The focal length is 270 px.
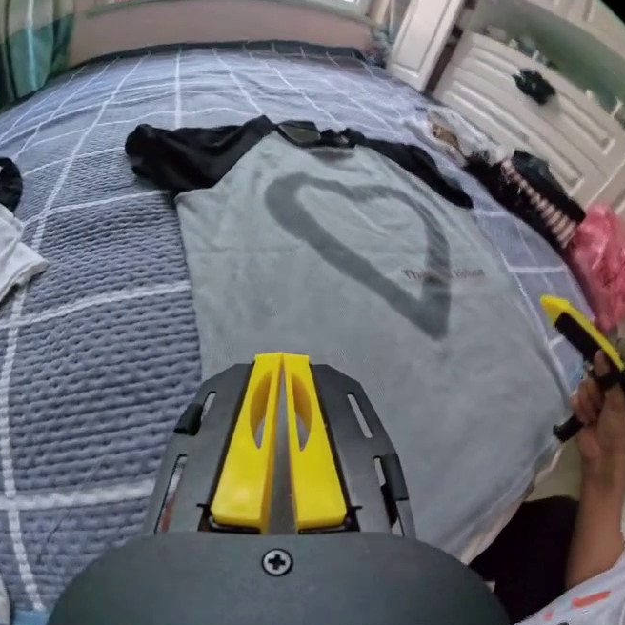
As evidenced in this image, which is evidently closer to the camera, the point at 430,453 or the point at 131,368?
the point at 131,368

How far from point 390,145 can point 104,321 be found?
73.4 cm

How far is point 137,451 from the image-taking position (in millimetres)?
166

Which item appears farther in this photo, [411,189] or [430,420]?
[411,189]

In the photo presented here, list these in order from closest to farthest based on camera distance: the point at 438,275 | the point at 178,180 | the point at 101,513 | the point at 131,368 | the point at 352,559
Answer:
the point at 352,559 < the point at 101,513 < the point at 131,368 < the point at 178,180 < the point at 438,275

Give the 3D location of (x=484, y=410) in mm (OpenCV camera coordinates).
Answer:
(233, 118, 301)

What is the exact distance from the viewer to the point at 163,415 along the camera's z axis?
0.620 ft

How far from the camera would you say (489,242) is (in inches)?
21.96

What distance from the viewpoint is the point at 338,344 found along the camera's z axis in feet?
0.923

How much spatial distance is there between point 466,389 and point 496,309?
21.0cm

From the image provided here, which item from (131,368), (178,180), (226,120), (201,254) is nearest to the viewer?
(131,368)

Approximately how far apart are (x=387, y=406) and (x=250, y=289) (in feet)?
0.625

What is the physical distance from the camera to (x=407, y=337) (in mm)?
320

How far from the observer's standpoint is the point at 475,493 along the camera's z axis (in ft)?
0.762

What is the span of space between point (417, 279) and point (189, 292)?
12.52 inches

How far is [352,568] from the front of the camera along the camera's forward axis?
0.039m

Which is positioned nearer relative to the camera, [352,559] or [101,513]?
[352,559]

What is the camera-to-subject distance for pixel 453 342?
1.134 feet

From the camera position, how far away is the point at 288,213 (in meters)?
0.379

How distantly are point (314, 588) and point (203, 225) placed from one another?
14.02 inches

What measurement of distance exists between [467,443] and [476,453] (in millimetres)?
21

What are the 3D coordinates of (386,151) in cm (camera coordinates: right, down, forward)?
(19.2, -40.7, 61.1)

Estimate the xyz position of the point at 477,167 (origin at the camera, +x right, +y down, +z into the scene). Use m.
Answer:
(0.614, -0.552, 0.826)
